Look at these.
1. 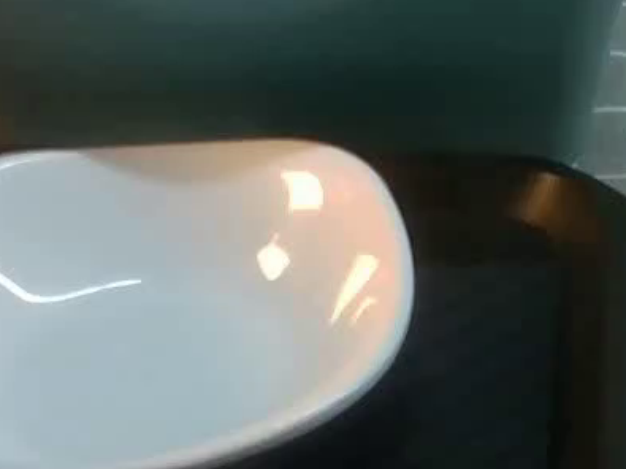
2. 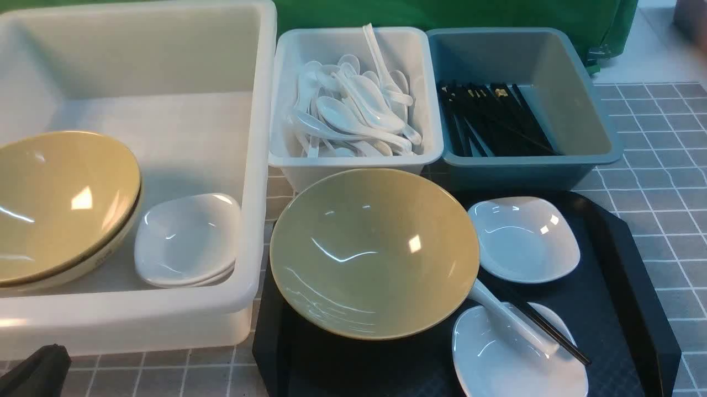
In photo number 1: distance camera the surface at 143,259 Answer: about 38.9 cm
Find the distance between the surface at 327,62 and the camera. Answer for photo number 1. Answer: about 40.4 cm
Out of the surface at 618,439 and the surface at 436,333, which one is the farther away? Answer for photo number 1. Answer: the surface at 436,333
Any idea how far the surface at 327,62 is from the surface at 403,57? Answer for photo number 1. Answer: about 2.1 cm
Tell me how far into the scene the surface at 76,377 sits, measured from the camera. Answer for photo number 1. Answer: about 35.7 cm
